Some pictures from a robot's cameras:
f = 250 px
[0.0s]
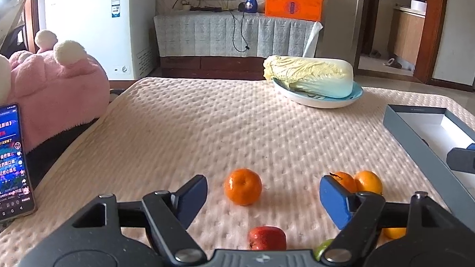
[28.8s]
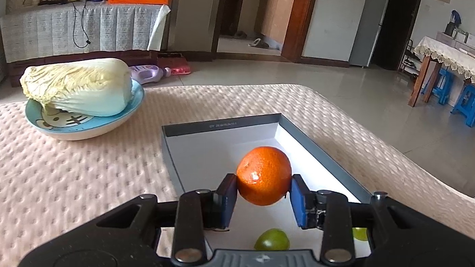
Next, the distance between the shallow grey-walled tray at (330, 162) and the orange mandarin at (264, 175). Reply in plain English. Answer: Estimated: 17.1cm.
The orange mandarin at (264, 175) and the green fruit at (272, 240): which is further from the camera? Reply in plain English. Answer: The green fruit, I'd say.
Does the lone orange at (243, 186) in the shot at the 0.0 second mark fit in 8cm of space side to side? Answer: yep
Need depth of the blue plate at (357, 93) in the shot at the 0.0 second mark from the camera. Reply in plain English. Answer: It's about 53.4cm away.
